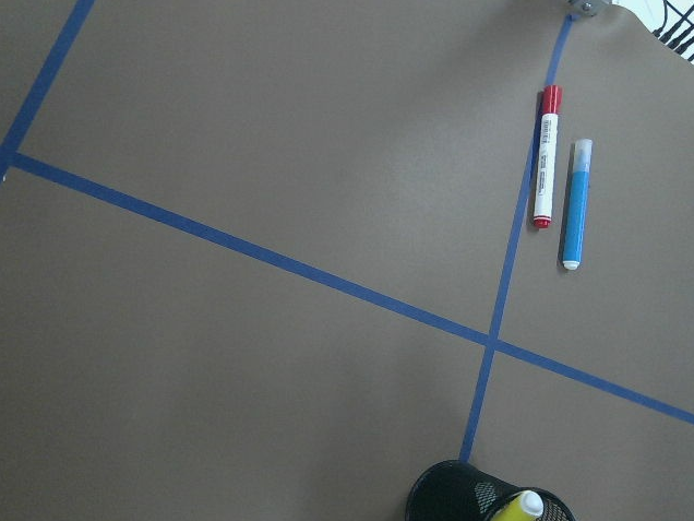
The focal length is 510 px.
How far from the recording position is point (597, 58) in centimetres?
54.4

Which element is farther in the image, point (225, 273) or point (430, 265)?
point (430, 265)

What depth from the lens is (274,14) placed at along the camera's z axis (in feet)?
1.381

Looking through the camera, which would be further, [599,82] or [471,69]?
[599,82]

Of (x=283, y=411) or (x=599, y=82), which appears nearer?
(x=283, y=411)

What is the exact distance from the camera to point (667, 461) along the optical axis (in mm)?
504

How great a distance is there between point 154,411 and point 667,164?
57.3cm

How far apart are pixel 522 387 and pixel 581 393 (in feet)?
0.224

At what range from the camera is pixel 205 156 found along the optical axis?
1.266 ft

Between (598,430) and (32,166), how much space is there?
0.524 metres

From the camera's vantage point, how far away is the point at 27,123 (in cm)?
34.7

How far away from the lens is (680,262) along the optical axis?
54.8cm

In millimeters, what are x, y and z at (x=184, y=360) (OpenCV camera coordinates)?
(-116, 72, 362)

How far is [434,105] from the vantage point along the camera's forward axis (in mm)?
465

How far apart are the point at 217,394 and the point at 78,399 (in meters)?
0.091

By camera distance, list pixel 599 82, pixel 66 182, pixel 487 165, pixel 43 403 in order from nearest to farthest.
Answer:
pixel 43 403, pixel 66 182, pixel 487 165, pixel 599 82

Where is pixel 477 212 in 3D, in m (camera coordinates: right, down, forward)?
(0.120, -0.044, 0.465)

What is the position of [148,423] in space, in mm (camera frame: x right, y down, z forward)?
(-136, 112, 348)

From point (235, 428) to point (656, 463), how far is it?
41.7 centimetres

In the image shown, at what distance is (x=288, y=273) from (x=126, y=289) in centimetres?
11.7

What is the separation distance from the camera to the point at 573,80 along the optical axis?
529mm

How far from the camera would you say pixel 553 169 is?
0.487 meters

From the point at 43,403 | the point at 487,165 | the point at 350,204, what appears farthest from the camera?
the point at 487,165
